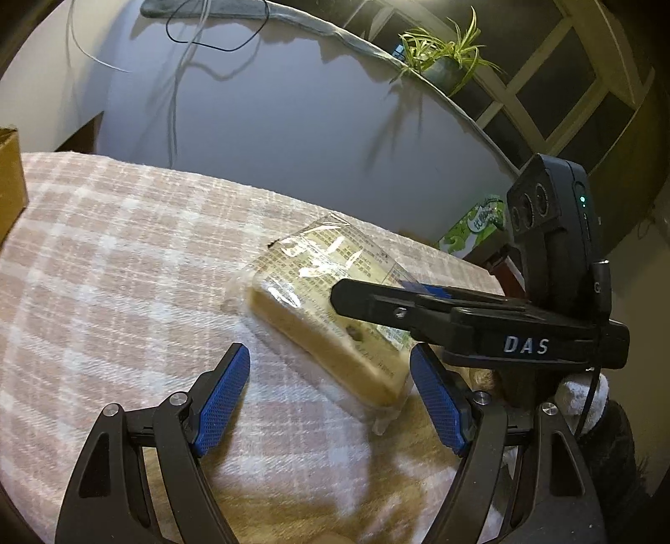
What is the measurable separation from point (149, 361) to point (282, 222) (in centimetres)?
14.3

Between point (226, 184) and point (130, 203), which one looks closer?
point (130, 203)

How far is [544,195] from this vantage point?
0.093 m

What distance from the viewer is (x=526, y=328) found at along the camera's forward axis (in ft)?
0.229

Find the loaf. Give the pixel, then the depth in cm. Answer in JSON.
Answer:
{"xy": [327, 310], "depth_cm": 13.3}

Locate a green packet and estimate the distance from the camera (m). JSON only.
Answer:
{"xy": [473, 228], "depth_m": 0.751}

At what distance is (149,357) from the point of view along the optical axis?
3.93 inches

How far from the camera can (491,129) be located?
4.017ft

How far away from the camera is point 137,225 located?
13.2cm

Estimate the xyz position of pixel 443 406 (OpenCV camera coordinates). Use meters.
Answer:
(0.039, 0.044, 0.074)

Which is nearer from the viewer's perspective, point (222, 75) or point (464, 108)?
point (222, 75)

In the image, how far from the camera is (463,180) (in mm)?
683

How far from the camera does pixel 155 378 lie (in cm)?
9.7

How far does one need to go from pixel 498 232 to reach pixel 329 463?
848 mm

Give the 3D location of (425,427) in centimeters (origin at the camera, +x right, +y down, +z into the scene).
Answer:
(6.8, 10.8, 15.4)

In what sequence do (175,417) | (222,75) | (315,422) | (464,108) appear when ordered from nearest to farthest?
(175,417)
(315,422)
(222,75)
(464,108)

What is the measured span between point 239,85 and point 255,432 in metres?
0.587

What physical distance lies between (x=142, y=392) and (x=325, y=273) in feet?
0.380

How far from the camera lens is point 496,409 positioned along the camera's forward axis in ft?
0.205
